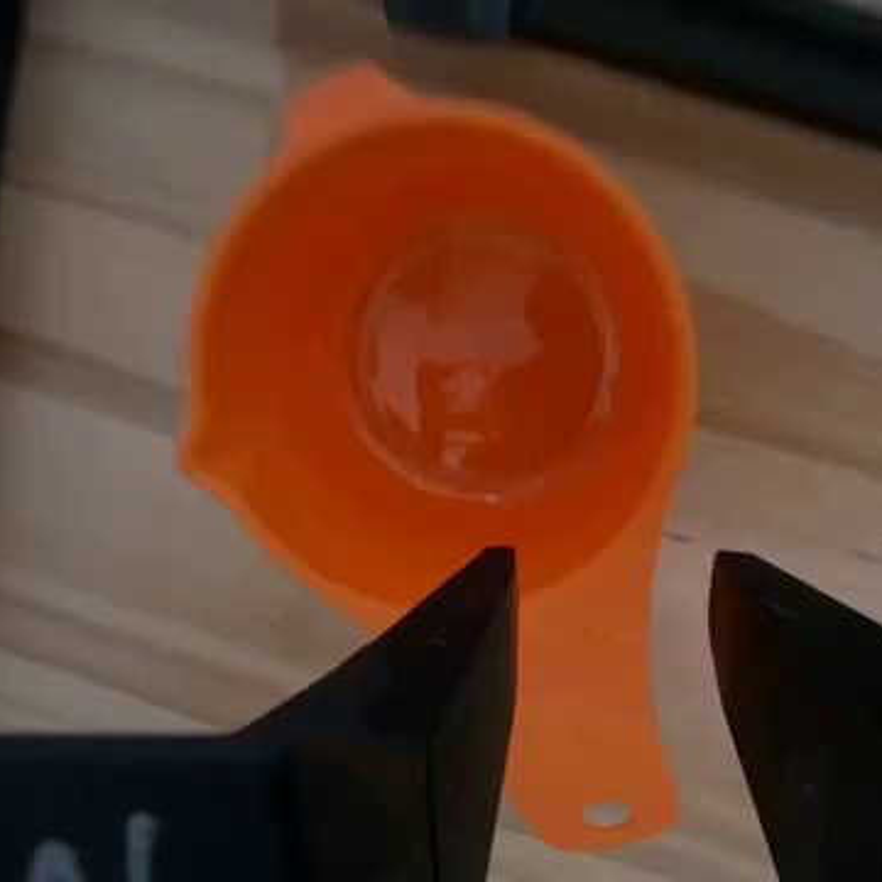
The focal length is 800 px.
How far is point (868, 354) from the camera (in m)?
0.174
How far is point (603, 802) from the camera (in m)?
0.151
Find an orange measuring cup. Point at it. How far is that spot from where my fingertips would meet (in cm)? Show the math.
Where the fingertips would meet: pixel (622, 587), depth ~ 11.0 cm
Orange measuring cup: pixel (442, 363), depth ~ 17.7 cm
Forward = object depth - fingertip depth = 17.7 - 11.0 = 6.7 cm
Right of the fingertips ~ -3.4 cm
Down from the fingertips ~ -3.8 cm
Straight-line distance = sqrt(forward**2 + right**2 + down**2) = sqrt(6.7**2 + (-3.4)**2 + (-3.8)**2) = 8.4 cm
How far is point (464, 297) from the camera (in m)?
0.174
